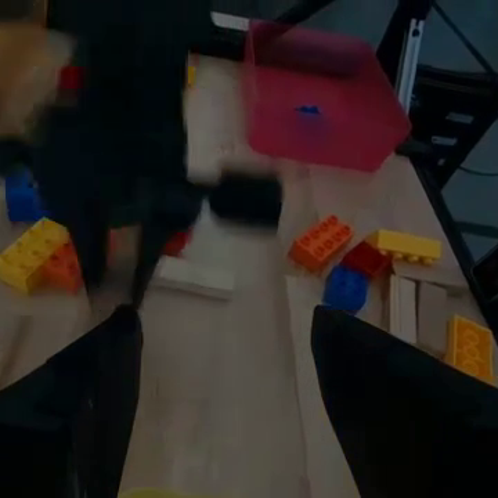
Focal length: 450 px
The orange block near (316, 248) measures 0.034m across.
